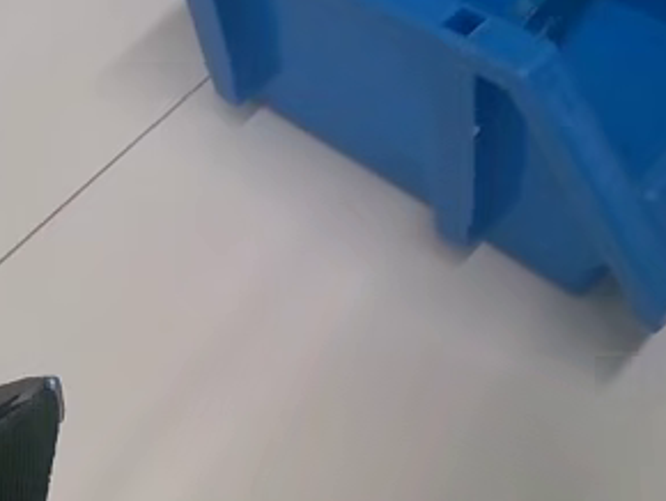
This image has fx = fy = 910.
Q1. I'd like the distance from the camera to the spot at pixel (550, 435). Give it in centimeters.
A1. 21.2 centimeters.

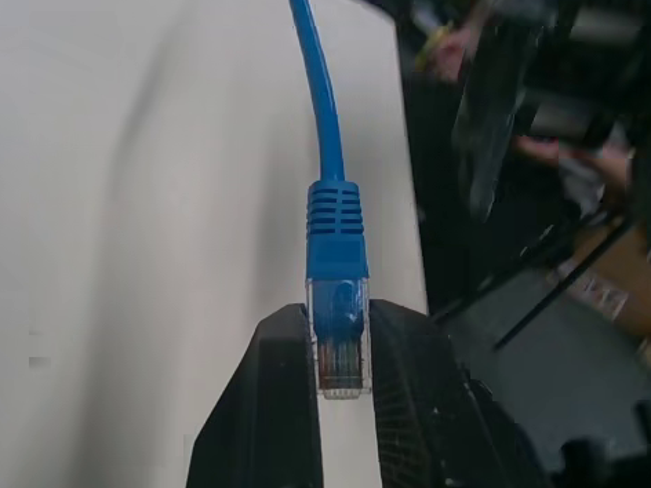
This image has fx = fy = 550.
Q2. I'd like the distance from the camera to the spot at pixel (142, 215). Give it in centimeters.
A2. 23.4 centimeters.

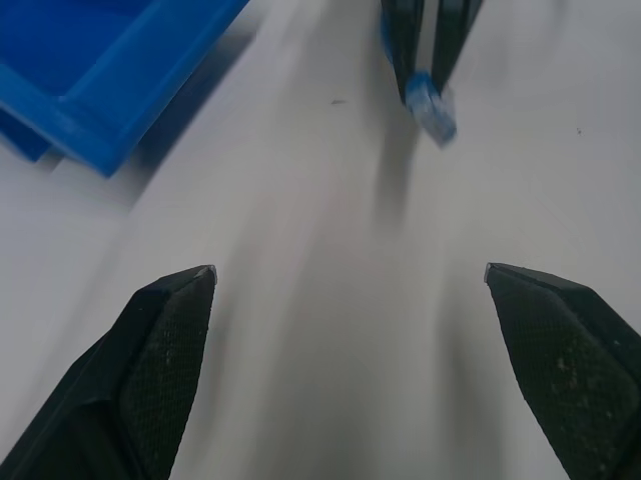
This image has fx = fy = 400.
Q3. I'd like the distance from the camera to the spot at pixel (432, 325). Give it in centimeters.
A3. 13.8 centimeters.

